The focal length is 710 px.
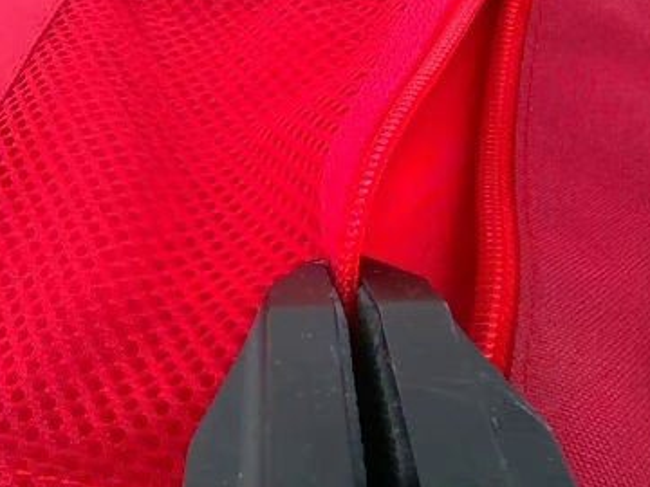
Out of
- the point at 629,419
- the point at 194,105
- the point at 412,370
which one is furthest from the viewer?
the point at 194,105

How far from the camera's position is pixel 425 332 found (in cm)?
7.3

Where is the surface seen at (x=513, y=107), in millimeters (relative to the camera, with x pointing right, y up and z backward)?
(32, 23, -123)

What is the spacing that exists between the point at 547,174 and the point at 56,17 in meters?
0.119

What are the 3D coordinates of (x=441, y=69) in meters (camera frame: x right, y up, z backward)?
(0.019, 0.029, -0.118)

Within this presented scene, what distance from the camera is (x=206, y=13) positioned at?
16.0 cm

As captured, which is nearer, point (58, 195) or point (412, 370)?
point (412, 370)

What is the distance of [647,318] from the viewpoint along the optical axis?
107mm

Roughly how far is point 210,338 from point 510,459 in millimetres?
62

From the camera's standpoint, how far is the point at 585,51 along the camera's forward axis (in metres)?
0.132

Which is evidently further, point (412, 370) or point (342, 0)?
point (342, 0)

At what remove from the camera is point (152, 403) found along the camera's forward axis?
10.6 cm

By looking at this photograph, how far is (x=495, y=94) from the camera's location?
0.124m

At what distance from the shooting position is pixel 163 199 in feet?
0.430

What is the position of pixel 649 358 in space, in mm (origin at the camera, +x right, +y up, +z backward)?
(46, -16, -104)

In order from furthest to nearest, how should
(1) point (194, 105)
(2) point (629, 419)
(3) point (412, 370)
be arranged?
(1) point (194, 105)
(2) point (629, 419)
(3) point (412, 370)

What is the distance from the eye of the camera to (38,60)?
0.155m

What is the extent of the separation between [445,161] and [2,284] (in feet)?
0.265

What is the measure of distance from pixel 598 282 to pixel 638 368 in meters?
0.014

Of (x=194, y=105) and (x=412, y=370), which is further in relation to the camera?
(x=194, y=105)

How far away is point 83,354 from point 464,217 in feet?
0.215

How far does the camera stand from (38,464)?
10.4 cm

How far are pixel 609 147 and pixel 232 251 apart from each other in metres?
0.067
